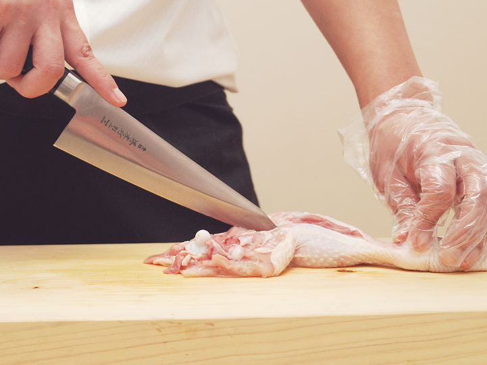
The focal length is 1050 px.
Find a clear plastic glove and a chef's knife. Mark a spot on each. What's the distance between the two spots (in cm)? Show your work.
Clear plastic glove: at (427, 173), depth ~ 79.2 cm
Chef's knife: at (135, 148), depth ~ 80.9 cm
Offset in the image plane ~ 22.1 cm
Depth offset = 80.9 - 79.2 = 1.7 cm
Straight-line distance = sqrt(offset in the image plane**2 + depth offset**2) = sqrt(22.1**2 + 1.7**2) = 22.2 cm
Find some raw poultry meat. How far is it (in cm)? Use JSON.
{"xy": [295, 251], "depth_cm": 80.5}
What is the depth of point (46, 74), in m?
0.720
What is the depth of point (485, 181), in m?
0.779
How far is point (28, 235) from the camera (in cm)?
89.7
